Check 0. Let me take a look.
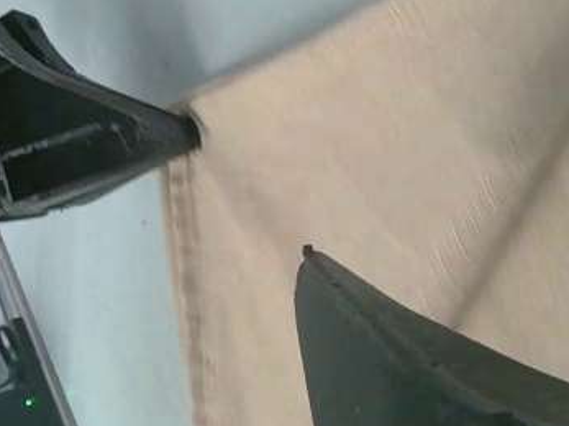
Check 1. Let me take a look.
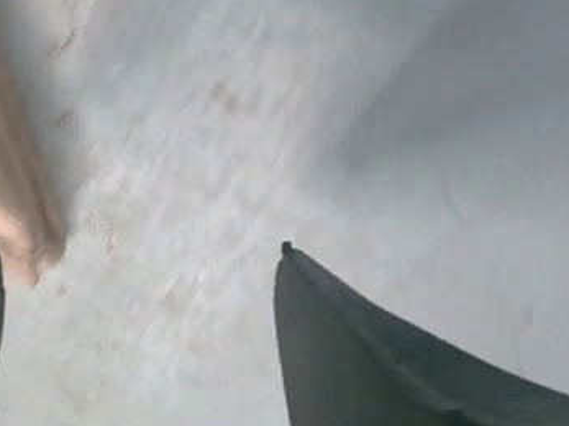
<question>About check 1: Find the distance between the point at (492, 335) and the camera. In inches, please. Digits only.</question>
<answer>7.4</answer>
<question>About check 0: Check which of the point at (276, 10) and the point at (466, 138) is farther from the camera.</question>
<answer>point at (276, 10)</answer>
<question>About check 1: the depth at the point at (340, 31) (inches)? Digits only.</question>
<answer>5.3</answer>
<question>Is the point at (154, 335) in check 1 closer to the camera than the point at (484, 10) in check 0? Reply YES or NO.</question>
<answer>NO</answer>
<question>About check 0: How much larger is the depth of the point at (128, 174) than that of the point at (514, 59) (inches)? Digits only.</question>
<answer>4.8</answer>
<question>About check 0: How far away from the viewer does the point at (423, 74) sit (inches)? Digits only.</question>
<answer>7.6</answer>
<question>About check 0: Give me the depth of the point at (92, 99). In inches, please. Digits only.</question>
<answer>11.2</answer>
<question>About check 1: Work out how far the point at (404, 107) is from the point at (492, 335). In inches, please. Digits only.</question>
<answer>2.8</answer>
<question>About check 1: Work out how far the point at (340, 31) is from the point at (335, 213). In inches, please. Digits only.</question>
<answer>1.8</answer>
